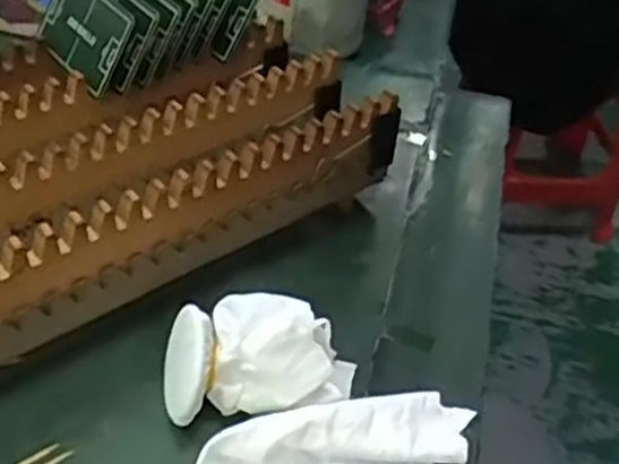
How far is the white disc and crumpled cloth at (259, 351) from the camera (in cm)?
37.4
